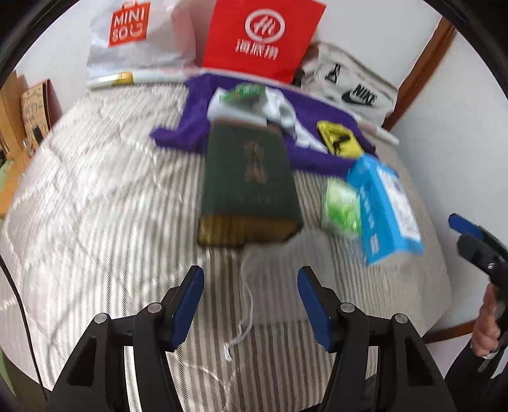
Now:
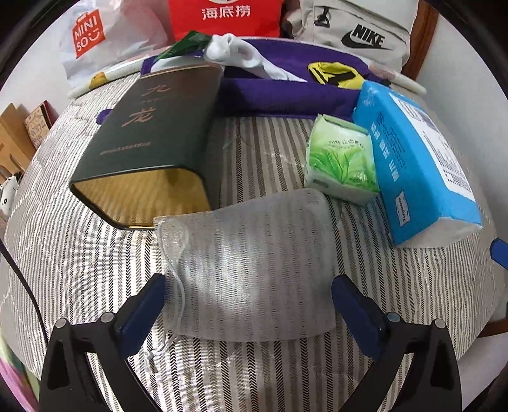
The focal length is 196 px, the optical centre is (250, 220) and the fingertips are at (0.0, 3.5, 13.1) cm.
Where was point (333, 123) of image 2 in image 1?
[339, 188]
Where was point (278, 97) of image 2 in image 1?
[307, 160]
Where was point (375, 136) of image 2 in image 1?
[362, 196]
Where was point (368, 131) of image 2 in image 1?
[358, 191]
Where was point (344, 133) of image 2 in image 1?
[345, 195]
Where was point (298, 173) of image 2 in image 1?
[315, 216]
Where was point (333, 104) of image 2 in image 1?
[338, 168]
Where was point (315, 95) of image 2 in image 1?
[329, 164]
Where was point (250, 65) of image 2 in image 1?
[286, 124]
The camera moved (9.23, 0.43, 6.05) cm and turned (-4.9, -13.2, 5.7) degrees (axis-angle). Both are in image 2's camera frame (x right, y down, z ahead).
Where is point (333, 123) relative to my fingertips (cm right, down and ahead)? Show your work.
Match in image 1: (339, 188)
Lens distortion: large, but it has little effect on this depth
Corrected for the turn = (339, 188) rotated by (4.9, 13.2, -5.7) degrees = (398, 152)
Disparity in x = 398 - 333 = 65 px
Pixels from centre = 398 - 250 = 148 px
Depth = (focal length × move right - pixels from centre × move ahead) / disparity = (196 × 9.23 - 148 × 6.05) / 65 = (1809.08 - 895.4) / 65 = 913.68 / 65 = 14.1 cm
Right of the camera ≈ 7.0 cm
Down from the camera ≈ -8.2 cm
From the fingertips = (right, down, depth) - fingertips = (7.0, -8.2, 14.1) - (0.0, 3.5, 13.1) = (7.0, -11.7, 1.0) cm
Between the fingers? no
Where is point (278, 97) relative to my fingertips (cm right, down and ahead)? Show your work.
Match in image 1: (307, 160)
Lens distortion: large, but it has little effect on this depth
Corrected for the turn = (307, 160) rotated by (4.9, 13.2, -5.7) degrees = (355, 125)
Disparity in x = 355 - 278 = 77 px
Pixels from centre = 355 - 250 = 105 px
Depth = (focal length × move right - pixels from centre × move ahead) / disparity = (196 × 9.23 - 105 × 6.05) / 77 = (1809.08 - 635.25) / 77 = 1173.83 / 77 = 15.2 cm
Right of the camera ≈ 2.6 cm
Down from the camera ≈ -11.2 cm
From the fingertips = (right, down, depth) - fingertips = (2.6, -11.2, 15.2) - (0.0, 3.5, 13.1) = (2.6, -14.7, 2.1) cm
Between the fingers? no
